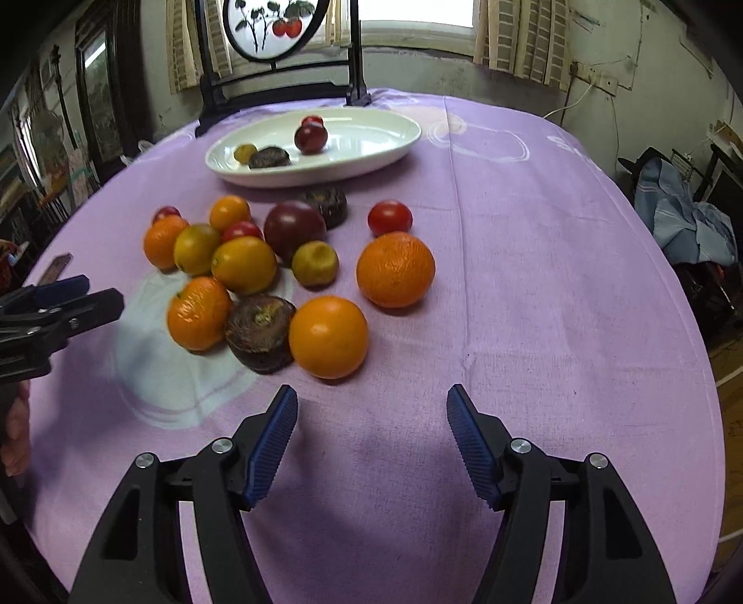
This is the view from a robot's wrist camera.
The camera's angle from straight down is 39 deg.
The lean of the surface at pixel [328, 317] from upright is 83 deg.
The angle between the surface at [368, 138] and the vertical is 86 deg.
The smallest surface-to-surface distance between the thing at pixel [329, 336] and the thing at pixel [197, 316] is 1.7in.
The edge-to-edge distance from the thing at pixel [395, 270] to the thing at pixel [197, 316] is 2.8in.
